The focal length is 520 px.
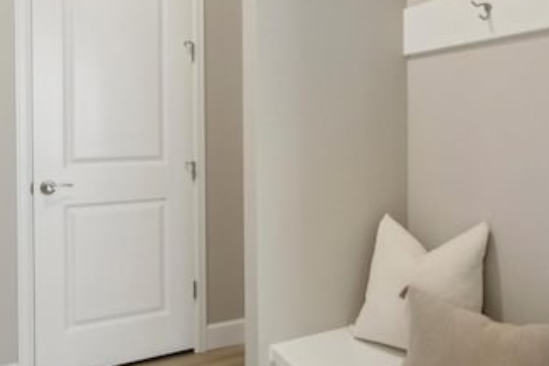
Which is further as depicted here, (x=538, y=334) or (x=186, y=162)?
(x=186, y=162)

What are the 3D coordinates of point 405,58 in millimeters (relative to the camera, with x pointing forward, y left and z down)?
(1922, -499, -476)

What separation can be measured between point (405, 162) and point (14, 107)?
173cm

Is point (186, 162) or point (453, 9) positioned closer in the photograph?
point (453, 9)

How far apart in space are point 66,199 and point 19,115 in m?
0.43

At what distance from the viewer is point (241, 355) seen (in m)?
2.81

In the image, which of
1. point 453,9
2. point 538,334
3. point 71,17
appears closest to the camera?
point 538,334

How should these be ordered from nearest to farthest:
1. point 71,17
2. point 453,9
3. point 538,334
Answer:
point 538,334 → point 453,9 → point 71,17

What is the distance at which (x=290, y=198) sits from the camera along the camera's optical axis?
178cm

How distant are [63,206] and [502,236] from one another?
1937 mm

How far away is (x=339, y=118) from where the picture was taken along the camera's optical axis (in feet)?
6.04

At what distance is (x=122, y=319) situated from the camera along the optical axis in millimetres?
2710

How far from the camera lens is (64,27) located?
2465mm

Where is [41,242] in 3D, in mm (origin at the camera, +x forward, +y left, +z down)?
(2532, 1050, 253)

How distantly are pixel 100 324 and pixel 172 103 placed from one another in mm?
1110

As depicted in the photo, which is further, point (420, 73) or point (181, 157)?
point (181, 157)

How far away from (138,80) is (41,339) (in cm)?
127

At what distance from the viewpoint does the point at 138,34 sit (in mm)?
2595

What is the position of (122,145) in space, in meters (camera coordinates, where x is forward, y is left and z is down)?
(2.62, 0.73, -0.19)

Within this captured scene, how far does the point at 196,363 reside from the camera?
8.99ft

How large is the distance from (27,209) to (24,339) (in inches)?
22.4

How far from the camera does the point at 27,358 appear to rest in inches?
99.6

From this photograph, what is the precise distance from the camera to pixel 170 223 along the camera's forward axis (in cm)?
276
